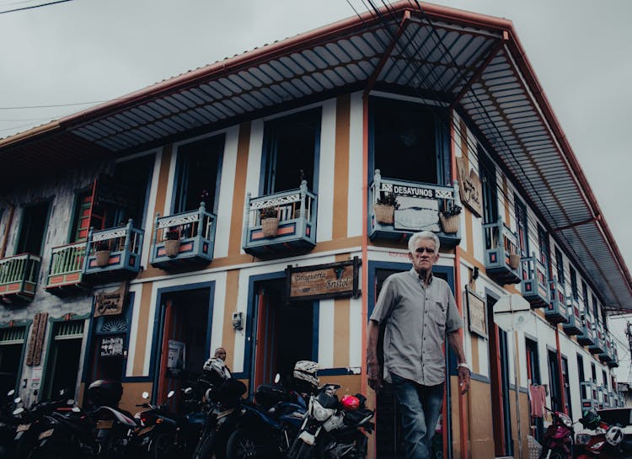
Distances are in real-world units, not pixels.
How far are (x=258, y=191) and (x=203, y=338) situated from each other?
17.7ft

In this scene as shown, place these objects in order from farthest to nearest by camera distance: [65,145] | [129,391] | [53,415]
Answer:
[65,145], [129,391], [53,415]

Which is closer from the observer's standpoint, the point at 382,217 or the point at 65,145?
the point at 382,217

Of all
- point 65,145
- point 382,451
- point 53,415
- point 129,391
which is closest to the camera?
point 53,415

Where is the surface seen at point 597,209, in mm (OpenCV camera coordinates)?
(8932, -643, 17891)

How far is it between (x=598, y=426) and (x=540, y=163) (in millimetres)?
7292

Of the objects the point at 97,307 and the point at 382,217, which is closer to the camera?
the point at 382,217

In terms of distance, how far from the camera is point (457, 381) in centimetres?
1024

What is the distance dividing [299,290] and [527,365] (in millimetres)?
7383

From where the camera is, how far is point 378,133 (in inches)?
505

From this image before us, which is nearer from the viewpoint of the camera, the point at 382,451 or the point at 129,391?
the point at 382,451

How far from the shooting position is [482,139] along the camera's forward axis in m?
13.9

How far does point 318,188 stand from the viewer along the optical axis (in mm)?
11570

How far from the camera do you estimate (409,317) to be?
4.56 meters

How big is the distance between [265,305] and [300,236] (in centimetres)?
185

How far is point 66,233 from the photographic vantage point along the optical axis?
15.6 m

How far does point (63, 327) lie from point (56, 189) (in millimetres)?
4322

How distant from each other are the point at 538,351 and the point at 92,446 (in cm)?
1212

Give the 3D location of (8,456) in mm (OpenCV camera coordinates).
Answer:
(-4980, 3665, 9102)

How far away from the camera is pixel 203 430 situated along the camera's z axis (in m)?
7.68

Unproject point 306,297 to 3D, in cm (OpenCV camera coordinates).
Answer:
(-19, 132, 1092)

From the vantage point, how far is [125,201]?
14.6 m

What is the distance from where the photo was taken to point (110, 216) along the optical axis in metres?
15.1
